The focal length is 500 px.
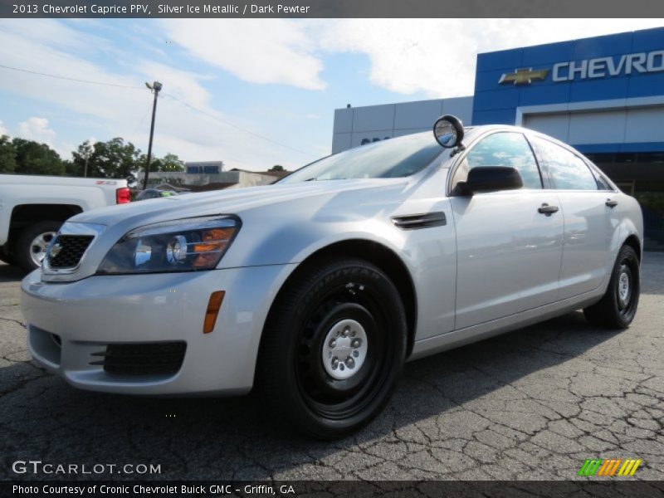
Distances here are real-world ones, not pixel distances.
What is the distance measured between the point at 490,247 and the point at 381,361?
93cm

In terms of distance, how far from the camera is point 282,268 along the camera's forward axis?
2.01 meters

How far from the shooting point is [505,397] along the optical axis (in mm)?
2801

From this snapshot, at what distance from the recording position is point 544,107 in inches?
840

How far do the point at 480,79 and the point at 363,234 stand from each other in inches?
905

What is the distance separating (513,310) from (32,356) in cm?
258

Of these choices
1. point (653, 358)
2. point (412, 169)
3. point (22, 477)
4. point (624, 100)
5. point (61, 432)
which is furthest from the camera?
point (624, 100)

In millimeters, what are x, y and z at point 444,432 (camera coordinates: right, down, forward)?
(525, 858, 2355)

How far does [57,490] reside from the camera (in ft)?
5.92

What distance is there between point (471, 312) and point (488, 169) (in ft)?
2.54

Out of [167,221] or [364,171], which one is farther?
[364,171]

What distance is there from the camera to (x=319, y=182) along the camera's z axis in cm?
288

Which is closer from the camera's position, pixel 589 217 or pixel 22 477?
pixel 22 477

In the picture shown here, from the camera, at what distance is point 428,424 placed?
2.44 m

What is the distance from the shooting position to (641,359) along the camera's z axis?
356cm

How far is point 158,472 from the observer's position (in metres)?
1.94

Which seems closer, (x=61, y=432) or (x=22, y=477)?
(x=22, y=477)

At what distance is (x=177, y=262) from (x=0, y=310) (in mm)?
3466

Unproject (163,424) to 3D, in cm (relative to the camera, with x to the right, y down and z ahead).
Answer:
(-78, 81, 234)

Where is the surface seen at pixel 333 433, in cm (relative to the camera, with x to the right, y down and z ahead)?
(1, 79, 217)

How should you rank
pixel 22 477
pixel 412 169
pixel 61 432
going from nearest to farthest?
pixel 22 477 < pixel 61 432 < pixel 412 169

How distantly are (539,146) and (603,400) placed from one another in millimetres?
1784

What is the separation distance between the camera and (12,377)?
2885mm
